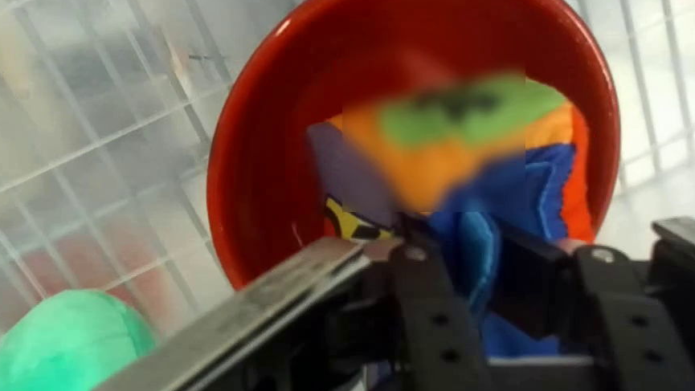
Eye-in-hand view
I wonder if the spot located at column 441, row 145 is further away from the camera than the bowl located at column 271, row 120. Reply YES or NO. NO
I'd like the distance from the camera to the surface at column 242, row 58. Round it. ~24 centimetres
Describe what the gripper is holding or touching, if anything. A colourful fabric item, partly blue
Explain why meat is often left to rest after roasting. Resting lets the juices settle back into the meat, so it stays moister when it is carved.
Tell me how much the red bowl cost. Can't tell from the photo
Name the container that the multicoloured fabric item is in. A red bowl
